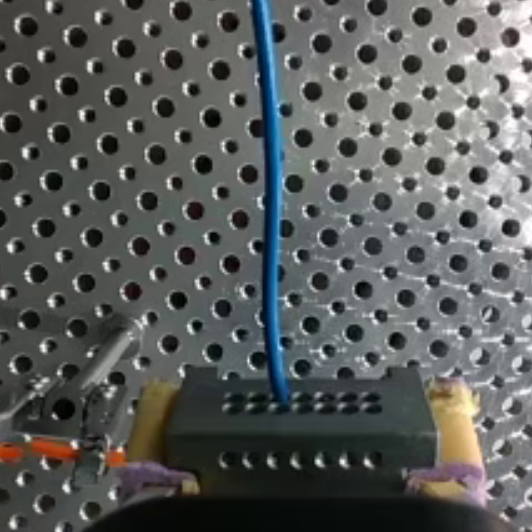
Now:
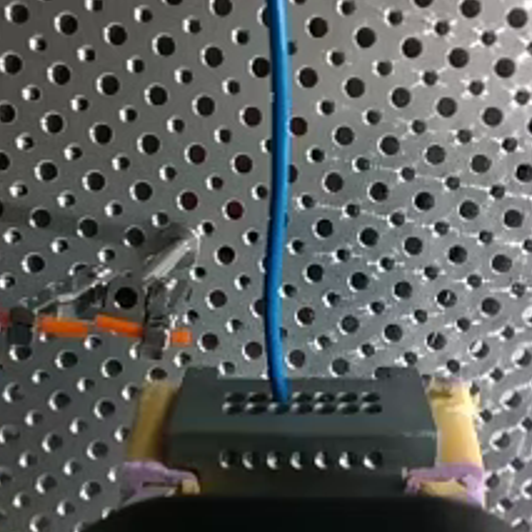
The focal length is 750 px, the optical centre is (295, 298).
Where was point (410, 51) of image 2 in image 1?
[347, 148]
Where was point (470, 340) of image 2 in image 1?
hidden
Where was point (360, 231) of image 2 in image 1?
[302, 319]
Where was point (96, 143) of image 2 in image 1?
[39, 237]
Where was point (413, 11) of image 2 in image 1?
[348, 112]
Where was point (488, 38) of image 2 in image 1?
[419, 137]
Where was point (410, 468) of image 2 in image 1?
on the gripper
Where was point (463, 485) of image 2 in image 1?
on the gripper
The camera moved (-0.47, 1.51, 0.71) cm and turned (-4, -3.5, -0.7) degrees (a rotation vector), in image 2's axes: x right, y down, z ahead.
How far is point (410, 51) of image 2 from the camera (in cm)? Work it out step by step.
In image 1: (347, 148)
Lens distortion: small
Corrected for the turn = (347, 148) rotated by (4, 3.5, 0.7) degrees = (397, 92)
Parallax in y = 92 - 51 = 41 px
Pixels from centre = 92 - 298 = -206 px
Depth = (focal length * move down - pixels from centre * move ahead) / parallax = (750 * 1.51 - (-206) * 0.71) / 41 = (1132.5 - (-146.26)) / 41 = 1278.76 / 41 = 31.2 cm
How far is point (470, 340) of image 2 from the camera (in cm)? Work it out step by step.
In image 1: hidden, so can't triangulate
Depth: about 33.0 cm
